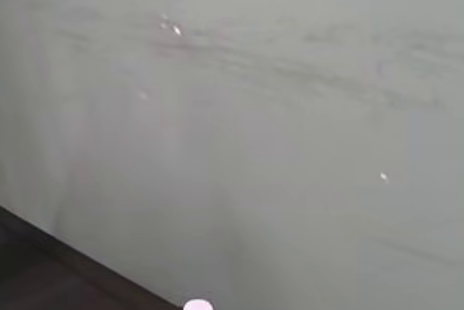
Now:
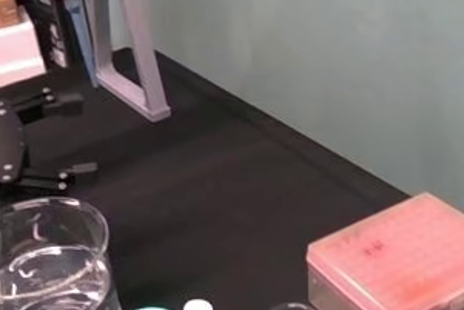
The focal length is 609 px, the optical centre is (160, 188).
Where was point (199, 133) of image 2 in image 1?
[6, 276]
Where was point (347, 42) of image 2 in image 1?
[150, 163]
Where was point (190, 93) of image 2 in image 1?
out of view
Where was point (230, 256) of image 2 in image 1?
out of view
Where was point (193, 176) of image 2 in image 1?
out of view
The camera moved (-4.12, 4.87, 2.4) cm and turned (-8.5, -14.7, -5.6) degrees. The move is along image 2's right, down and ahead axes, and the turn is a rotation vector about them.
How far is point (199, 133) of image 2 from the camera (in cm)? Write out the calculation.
Match in image 1: (6, 276)
Lens distortion: small
With the camera's turn undone = (6, 276) rotated by (8.5, 14.7, 5.6) degrees = (163, 176)
Shift in y = 176 - 133 = 43 px
Pixels from centre = 176 - 188 = -12 px
Depth = (focal length · move down - pixels from centre · move ahead) / shift = (609 · 4.87 - (-12) · 2.4) / 43 = (2965.83 - (-28.8)) / 43 = 2994.63 / 43 = 69.6 cm
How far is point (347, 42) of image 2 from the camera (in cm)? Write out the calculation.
Match in image 1: (150, 163)
Lens distortion: small
With the camera's turn undone = (150, 163) rotated by (8.5, 14.7, 5.6) degrees = (318, 76)
Shift in y = 76 - 42 = 34 px
Pixels from centre = 76 - 188 = -112 px
Depth = (focal length · move down - pixels from centre · move ahead) / shift = (609 · 4.87 - (-112) · 2.4) / 34 = (2965.83 - (-268.8)) / 34 = 3234.63 / 34 = 95.1 cm
